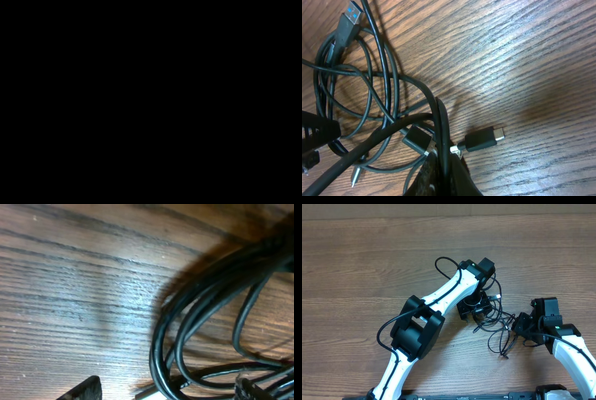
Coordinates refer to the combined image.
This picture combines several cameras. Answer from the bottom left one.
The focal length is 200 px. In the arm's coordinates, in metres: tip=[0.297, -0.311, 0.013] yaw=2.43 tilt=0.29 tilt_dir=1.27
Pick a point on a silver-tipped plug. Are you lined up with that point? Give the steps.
Silver-tipped plug: pixel (147, 399)
Where the gripper would land: (165, 368)
Offset right in the picture ≈ -0.013 m
Offset up in the picture ≈ -0.045 m
Picture right, in the arm's axes = (cos(yaw), sin(yaw)) = (cos(2.43), sin(2.43)) = (-0.757, 0.653)
Picture up, in the arm's axes = (-sin(yaw), cos(yaw)) = (-0.653, -0.757)
Move = offset right * picture right + offset up * picture up = -0.013 * (-0.757, 0.653) + (-0.045) * (-0.653, -0.757) = (0.039, 0.026) m
Goal = tip + move = (0.297, -0.311) + (0.039, 0.026) = (0.336, -0.285) m
Length of the move = sqrt(0.039^2 + 0.026^2) = 0.047 m
Lined up (within 0.02 m)? 0.047 >= 0.02, so no
